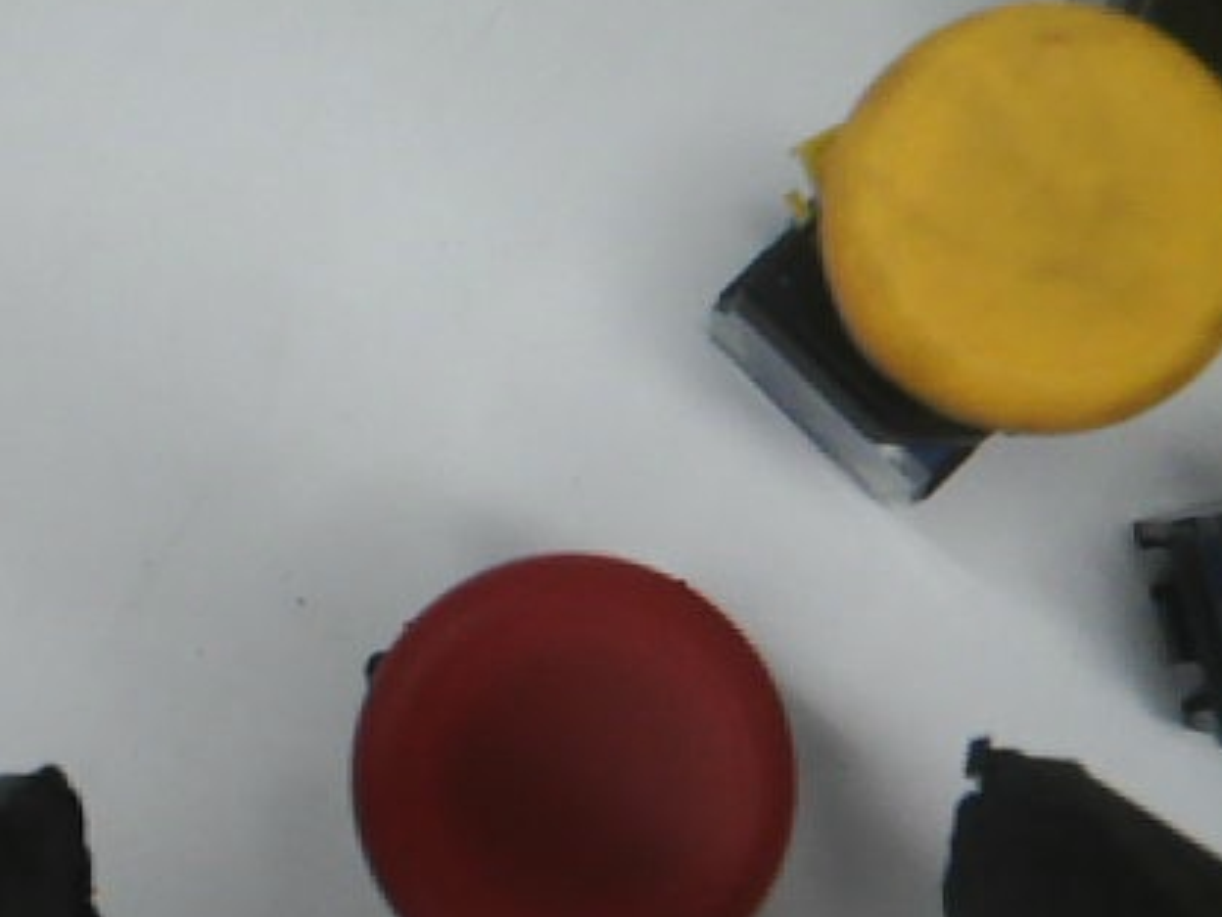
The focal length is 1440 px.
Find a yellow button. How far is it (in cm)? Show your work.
Position in the image: (1047, 204)
Endpoints: (889, 374), (1199, 65)
Size in the image = √((1199 - 889)² + (374 - 65)²) = 438 px
Physical size ≈ 3.7 cm
Depth = focal length · physical size / size in the image = 1440 · 3.7 / 438 = 12.2 cm
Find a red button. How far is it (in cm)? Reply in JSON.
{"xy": [577, 753], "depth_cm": 12.4}
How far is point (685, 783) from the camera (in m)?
0.124
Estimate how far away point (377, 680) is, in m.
0.127
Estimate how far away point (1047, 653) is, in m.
0.198
